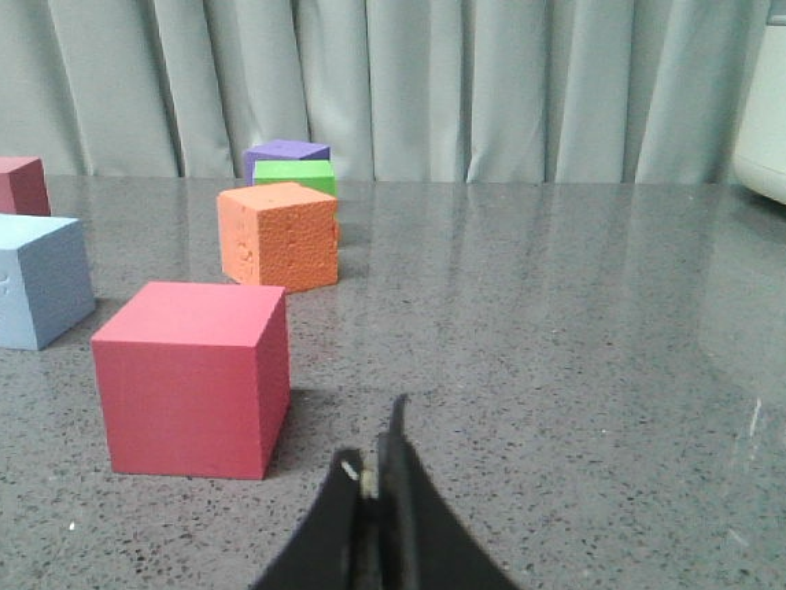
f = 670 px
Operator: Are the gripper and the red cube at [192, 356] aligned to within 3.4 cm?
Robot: No
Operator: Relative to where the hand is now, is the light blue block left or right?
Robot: Left
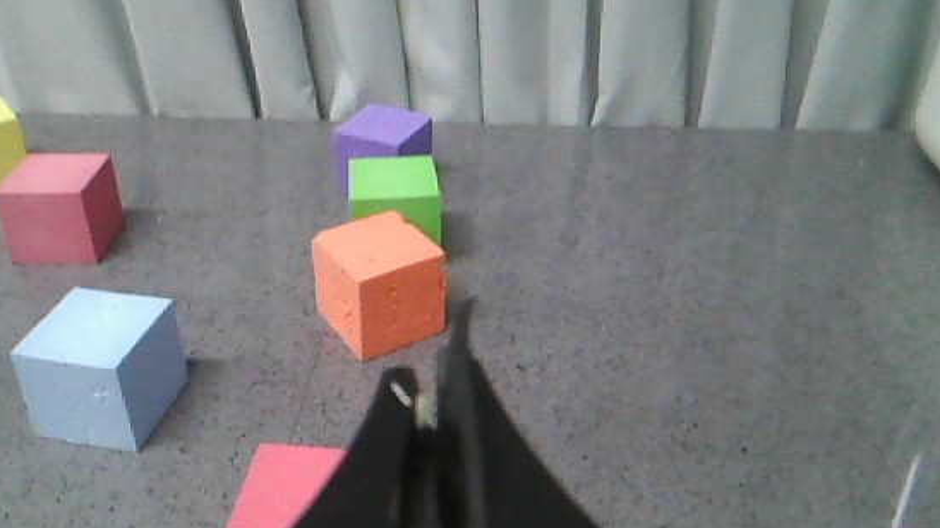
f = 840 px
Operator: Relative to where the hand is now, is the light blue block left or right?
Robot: Left
